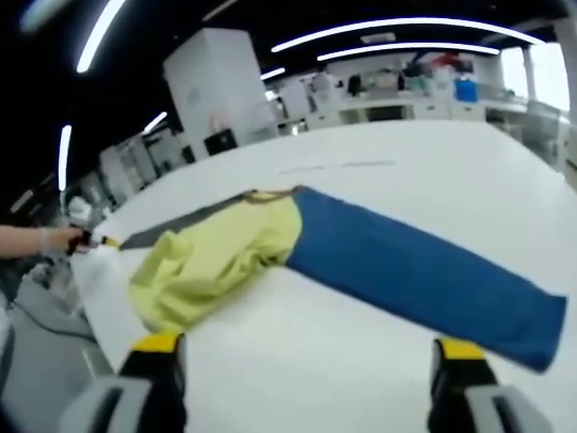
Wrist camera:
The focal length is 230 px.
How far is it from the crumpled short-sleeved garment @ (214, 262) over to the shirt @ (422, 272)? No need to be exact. 9 inches
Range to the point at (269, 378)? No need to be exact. 6 inches
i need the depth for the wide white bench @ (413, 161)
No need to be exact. 17 inches
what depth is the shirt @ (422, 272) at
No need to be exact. 7 inches
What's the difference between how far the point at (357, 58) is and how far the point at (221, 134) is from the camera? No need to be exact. 94 inches
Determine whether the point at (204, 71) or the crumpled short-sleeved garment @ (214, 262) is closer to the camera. the crumpled short-sleeved garment @ (214, 262)
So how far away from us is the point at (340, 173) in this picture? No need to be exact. 18 inches
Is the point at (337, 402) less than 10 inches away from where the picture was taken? yes
